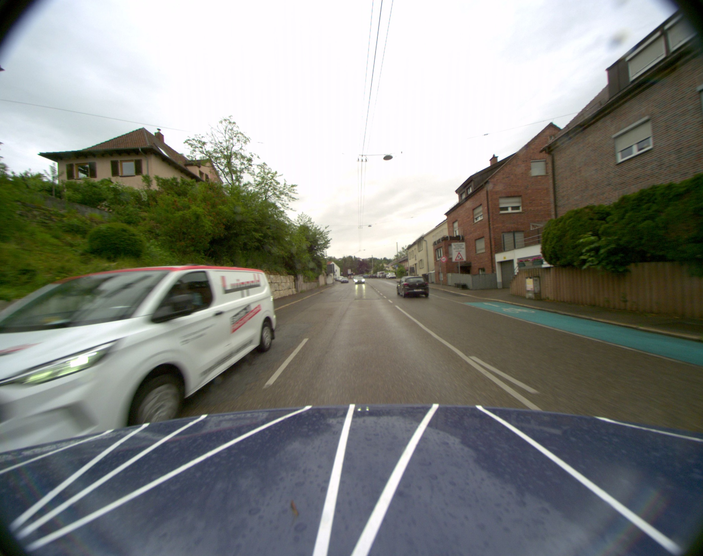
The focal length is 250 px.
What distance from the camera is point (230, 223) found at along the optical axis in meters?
15.0

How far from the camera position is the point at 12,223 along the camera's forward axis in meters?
6.61

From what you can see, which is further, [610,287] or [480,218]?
[480,218]

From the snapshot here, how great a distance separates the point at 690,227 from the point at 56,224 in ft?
65.4

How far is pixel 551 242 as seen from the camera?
10.8 meters

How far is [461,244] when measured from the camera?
2544 centimetres

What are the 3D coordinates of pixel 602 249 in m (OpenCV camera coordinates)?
(8.40, -1.06, 8.31)

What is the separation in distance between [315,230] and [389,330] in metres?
33.9

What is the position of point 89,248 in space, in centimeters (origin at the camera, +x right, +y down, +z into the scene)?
(-885, -107, 828)

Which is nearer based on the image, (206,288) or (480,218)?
(206,288)

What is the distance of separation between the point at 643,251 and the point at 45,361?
41.6ft

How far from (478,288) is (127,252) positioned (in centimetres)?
2116

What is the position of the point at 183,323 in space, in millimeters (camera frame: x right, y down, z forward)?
(-1994, 500, 2901)

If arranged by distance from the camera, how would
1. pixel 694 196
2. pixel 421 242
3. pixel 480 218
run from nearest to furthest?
1. pixel 694 196
2. pixel 480 218
3. pixel 421 242

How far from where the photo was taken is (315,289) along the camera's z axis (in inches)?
1338

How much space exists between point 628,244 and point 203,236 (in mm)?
15857

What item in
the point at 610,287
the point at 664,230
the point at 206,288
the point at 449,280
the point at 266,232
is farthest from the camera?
the point at 449,280

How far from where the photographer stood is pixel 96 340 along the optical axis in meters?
2.46

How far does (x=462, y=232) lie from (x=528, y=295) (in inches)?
569

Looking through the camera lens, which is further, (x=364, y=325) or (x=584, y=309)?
(x=584, y=309)

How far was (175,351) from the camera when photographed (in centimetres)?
293

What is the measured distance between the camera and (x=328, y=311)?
12.7m

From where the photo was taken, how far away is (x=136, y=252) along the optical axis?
8922mm
